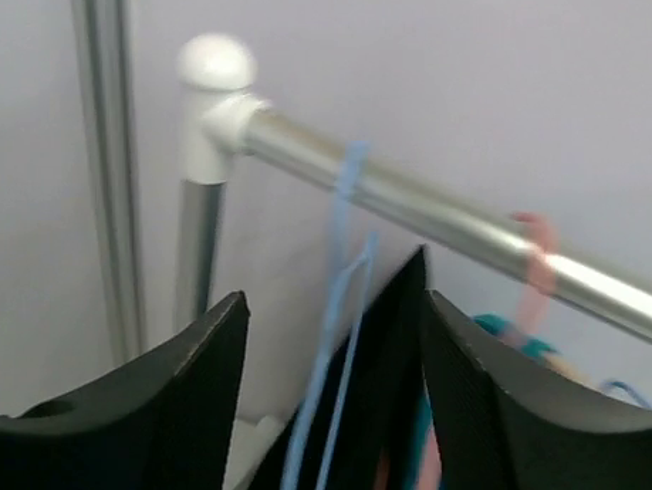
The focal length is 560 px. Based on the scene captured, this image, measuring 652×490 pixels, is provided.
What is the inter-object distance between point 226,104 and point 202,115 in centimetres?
1.2

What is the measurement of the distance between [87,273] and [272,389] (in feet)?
0.875

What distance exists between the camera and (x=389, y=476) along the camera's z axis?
33.4cm

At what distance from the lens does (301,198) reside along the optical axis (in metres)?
0.501

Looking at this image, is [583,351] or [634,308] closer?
[634,308]

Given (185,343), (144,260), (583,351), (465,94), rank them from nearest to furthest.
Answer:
(185,343)
(465,94)
(583,351)
(144,260)

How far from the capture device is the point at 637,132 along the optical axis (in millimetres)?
396

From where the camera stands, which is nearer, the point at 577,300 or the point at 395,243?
the point at 577,300

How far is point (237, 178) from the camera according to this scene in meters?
0.504

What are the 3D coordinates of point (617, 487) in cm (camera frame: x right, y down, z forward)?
(2.7, 2.3, 5.1)

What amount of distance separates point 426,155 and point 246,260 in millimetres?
218

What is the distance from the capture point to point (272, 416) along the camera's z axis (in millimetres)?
725

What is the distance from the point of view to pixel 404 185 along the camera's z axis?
0.208m

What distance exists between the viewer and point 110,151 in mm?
487

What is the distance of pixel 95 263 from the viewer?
21.98 inches

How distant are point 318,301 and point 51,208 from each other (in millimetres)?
263

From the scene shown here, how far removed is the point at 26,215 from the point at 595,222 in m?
0.448

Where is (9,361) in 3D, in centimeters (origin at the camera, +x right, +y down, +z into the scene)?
(-26.0, 9.6, 46.0)

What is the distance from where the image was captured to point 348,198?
0.218 metres

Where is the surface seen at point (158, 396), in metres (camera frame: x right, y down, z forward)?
(-0.024, 0.022, 0.081)

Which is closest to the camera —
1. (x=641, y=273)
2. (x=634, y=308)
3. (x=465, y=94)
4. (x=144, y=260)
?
(x=634, y=308)

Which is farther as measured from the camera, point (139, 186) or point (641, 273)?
point (139, 186)

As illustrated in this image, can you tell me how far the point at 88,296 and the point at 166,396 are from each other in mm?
530
